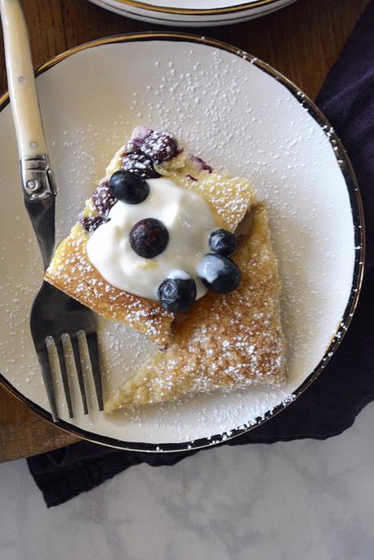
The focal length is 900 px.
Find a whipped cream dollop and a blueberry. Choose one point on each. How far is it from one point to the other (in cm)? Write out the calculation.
Whipped cream dollop: at (178, 250), depth ≈ 36.1 cm
Blueberry: at (219, 273), depth ≈ 35.6 cm
Gap across the image ≈ 1.9 cm
Depth gap = 36.1 − 35.6 = 0.5 cm
Distance = √(gap across the image² + depth gap²) = √(1.9² + 0.5²) = 2.0 cm
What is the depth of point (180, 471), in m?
0.518
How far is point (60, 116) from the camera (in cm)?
38.9
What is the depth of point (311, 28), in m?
0.400
